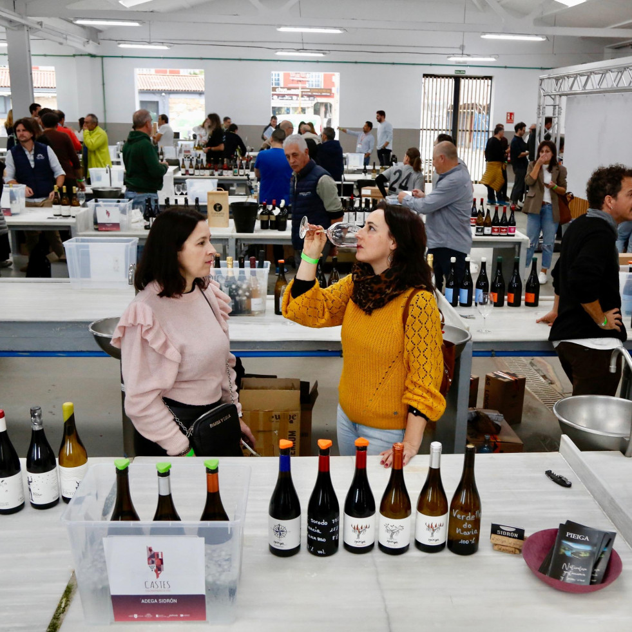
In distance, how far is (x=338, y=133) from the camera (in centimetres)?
1734

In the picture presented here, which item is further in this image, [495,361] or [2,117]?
[2,117]

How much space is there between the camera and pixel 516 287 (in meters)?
3.90

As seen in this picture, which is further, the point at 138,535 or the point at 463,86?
the point at 463,86

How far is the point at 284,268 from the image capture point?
3.92 meters

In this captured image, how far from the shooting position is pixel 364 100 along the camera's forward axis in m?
17.2

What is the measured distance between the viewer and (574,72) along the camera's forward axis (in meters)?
11.9

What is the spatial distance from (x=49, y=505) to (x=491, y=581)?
1.07m

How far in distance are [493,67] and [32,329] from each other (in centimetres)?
1606

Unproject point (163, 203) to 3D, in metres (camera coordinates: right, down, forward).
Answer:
(-1.64, -1.21, 7.44)

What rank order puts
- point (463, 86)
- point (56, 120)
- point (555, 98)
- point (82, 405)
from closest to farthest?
point (82, 405) → point (56, 120) → point (555, 98) → point (463, 86)

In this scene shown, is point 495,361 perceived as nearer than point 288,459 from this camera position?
No

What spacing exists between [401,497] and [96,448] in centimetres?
258

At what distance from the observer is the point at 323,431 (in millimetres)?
3971

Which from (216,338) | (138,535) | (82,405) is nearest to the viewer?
(138,535)

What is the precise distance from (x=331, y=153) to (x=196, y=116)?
970cm

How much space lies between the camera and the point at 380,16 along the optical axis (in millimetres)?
15734

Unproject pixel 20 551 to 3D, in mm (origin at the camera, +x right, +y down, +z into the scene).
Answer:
(-664, 529, 1552)

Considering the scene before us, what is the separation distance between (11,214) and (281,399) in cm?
426

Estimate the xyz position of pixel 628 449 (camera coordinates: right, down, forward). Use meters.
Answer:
(0.92, 0.39, 2.02)

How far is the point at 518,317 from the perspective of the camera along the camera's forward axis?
365 cm

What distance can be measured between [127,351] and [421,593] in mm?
1120

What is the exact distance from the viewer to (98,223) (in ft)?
19.2
